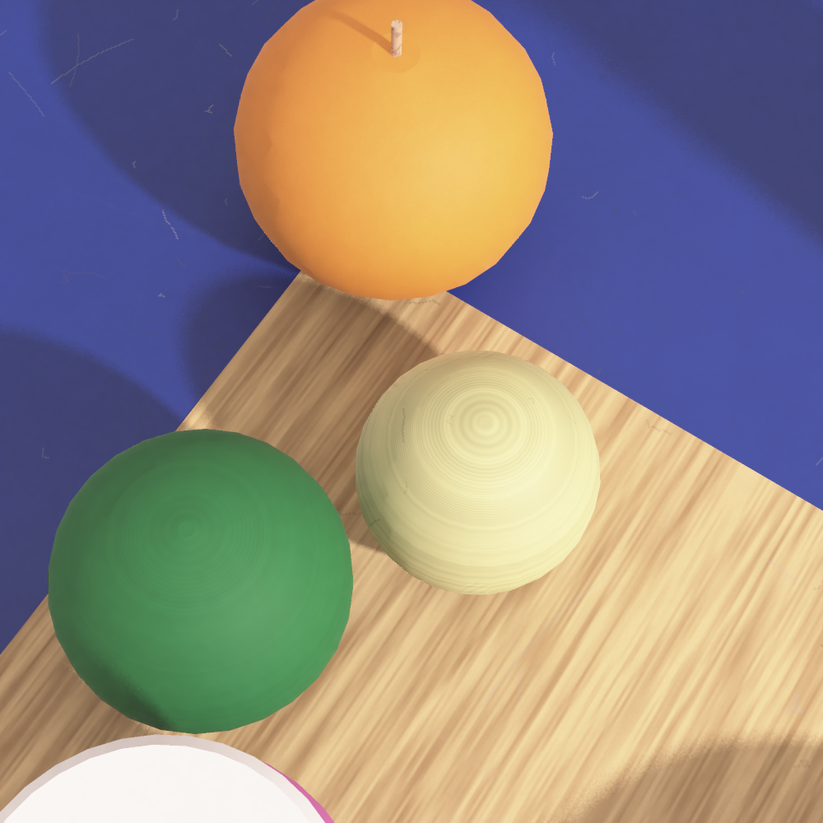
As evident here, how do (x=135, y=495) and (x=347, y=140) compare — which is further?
(x=347, y=140)

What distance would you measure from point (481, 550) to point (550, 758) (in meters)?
0.06

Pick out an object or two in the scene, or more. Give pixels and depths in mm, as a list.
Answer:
- ball [477, 471]: 332 mm

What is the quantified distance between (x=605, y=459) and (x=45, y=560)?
141 mm

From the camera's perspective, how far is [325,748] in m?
0.36

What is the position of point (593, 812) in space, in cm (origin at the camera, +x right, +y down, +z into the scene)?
(4.2, 9.2, 35.8)

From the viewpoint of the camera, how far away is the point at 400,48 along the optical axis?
1.153 feet

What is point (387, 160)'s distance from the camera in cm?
35.0

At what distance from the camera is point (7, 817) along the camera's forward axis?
233 millimetres

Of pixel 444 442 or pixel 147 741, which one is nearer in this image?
pixel 147 741

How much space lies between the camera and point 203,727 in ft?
1.08

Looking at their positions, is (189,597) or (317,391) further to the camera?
(317,391)

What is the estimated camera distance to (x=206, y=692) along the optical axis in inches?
12.48

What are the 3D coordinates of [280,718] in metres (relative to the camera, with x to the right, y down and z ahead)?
(-0.031, 0.072, 0.364)

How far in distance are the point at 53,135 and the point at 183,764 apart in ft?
0.79

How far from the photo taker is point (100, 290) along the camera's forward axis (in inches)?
16.12

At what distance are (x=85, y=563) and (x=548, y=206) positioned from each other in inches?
6.80

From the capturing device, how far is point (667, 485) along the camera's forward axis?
0.39 metres
